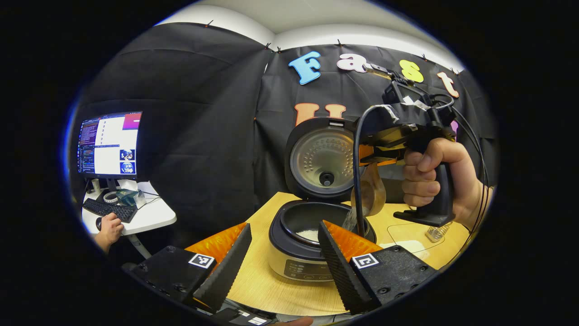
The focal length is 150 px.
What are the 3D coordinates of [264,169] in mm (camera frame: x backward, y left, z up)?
(-936, 156, -39)

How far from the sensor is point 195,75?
52.7 centimetres

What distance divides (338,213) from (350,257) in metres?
0.28

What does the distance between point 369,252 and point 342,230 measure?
1.77 inches

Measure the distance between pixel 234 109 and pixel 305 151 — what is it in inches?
27.24

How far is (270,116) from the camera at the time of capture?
885 mm

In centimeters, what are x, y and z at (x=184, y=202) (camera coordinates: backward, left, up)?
(-61.8, 57.3, -24.0)

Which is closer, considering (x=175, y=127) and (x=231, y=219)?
(x=175, y=127)

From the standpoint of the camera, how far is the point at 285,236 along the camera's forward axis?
0.21 meters

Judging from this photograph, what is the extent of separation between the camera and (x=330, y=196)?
349 mm

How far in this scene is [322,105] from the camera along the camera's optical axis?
0.80 metres

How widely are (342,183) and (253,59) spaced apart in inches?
44.39

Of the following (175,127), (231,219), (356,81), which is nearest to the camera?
(175,127)

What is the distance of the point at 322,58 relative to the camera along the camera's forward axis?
0.76 m

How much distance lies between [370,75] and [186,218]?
1481 millimetres

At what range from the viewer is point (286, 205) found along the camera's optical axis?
32.5 cm

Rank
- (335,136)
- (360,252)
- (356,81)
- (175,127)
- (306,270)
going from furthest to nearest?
(356,81) → (175,127) → (335,136) → (306,270) → (360,252)

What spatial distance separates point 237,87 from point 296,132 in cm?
76.2

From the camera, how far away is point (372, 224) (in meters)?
0.46

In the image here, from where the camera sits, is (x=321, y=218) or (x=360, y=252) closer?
(x=360, y=252)

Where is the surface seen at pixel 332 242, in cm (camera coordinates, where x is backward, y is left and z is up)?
(-9.7, -3.5, -7.2)

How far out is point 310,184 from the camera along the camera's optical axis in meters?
0.36

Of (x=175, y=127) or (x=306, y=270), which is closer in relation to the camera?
(x=306, y=270)
